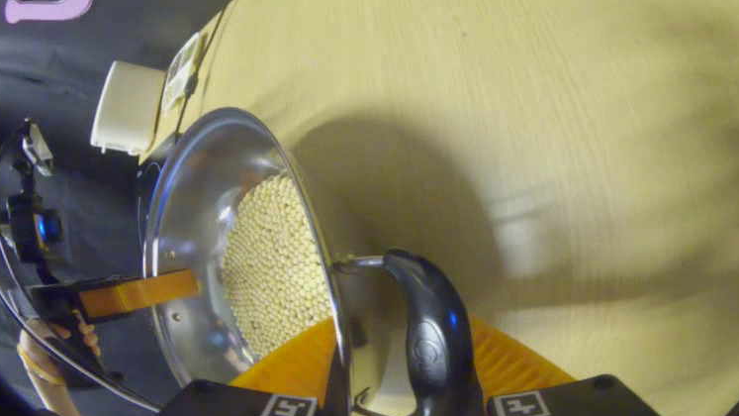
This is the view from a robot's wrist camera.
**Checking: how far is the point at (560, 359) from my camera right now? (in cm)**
Its depth is about 16.3 cm.

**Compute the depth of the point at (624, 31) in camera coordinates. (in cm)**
The camera is 12.6 cm from the point at (624, 31).

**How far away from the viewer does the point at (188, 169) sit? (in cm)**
It's 25.8 cm away.

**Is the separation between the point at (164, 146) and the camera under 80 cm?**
yes

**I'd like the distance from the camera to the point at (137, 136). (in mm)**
It's about 586 mm away.

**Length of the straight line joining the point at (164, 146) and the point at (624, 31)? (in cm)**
About 58.0 cm, straight-line.

